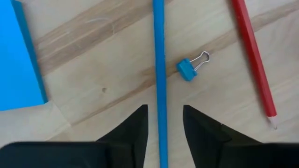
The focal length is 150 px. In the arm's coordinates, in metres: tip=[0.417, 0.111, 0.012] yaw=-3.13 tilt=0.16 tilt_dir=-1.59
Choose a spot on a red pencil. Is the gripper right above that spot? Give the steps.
Red pencil: pixel (252, 61)
Going straight down, the gripper lands at: (163, 106)
Gap right in the image ≈ 0.065 m
Gap up in the image ≈ 0.035 m
Image right, in the arm's axes = (cos(yaw), sin(yaw)) = (cos(-3.13), sin(-3.13)) = (-1.000, -0.012)
Image up, in the arm's axes = (-sin(yaw), cos(yaw)) = (0.012, -1.000)
Move = gap right × image right + gap up × image up = 0.065 × (-1.000, -0.012) + 0.035 × (0.012, -1.000) = (-0.065, -0.036) m
Target = tip + move = (0.417, 0.111) + (-0.065, -0.036) = (0.352, 0.075) m
Distance to move = √((-0.065)² + (-0.036)²) = 0.074 m
Lined up (within 0.02 m)? 0.074 ≥ 0.02, so no
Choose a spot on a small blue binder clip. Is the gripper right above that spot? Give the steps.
Small blue binder clip: pixel (189, 68)
Going straight down, the gripper lands at: (163, 106)
Gap right in the image ≈ 0.018 m
Gap up in the image ≈ 0.030 m
Image right, in the arm's axes = (cos(yaw), sin(yaw)) = (cos(-3.13), sin(-3.13)) = (-1.000, -0.012)
Image up, in the arm's axes = (-sin(yaw), cos(yaw)) = (0.012, -1.000)
Move = gap right × image right + gap up × image up = 0.018 × (-1.000, -0.012) + 0.030 × (0.012, -1.000) = (-0.018, -0.030) m
Target = tip + move = (0.417, 0.111) + (-0.018, -0.030) = (0.399, 0.081) m
Distance to move = √((-0.018)² + (-0.030)²) = 0.035 m
Lined up (within 0.02 m)? 0.035 ≥ 0.02, so no
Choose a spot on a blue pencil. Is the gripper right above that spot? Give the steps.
Blue pencil: pixel (160, 70)
Going straight down, the gripper lands at: (163, 106)
Gap right in the image ≈ -0.004 m
Gap up in the image ≈ 0.028 m
Image right, in the arm's axes = (cos(yaw), sin(yaw)) = (cos(-3.13), sin(-3.13)) = (-1.000, -0.012)
Image up, in the arm's axes = (-sin(yaw), cos(yaw)) = (0.012, -1.000)
Move = gap right × image right + gap up × image up = -0.004 × (-1.000, -0.012) + 0.028 × (0.012, -1.000) = (0.004, -0.028) m
Target = tip + move = (0.417, 0.111) + (0.004, -0.028) = (0.421, 0.083) m
Distance to move = √(0.004² + (-0.028)²) = 0.028 m
Lined up (within 0.02 m)? 0.028 ≥ 0.02, so no
